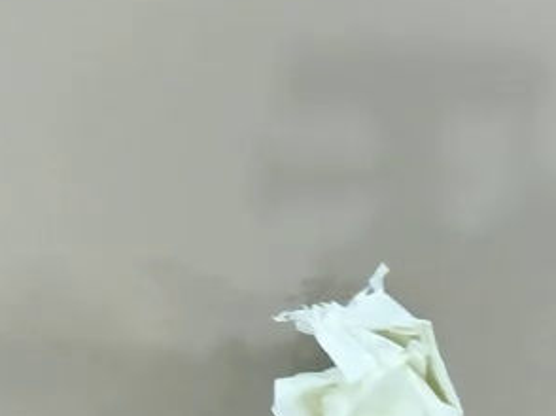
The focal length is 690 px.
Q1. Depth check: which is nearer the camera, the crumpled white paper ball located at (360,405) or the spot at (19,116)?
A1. crumpled white paper ball located at (360,405)

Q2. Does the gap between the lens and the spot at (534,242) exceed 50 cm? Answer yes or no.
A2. No

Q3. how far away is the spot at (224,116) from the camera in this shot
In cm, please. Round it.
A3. 22

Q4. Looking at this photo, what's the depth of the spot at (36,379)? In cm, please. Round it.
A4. 23

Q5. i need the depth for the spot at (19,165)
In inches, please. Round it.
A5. 9

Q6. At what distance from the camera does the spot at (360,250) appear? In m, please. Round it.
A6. 0.21

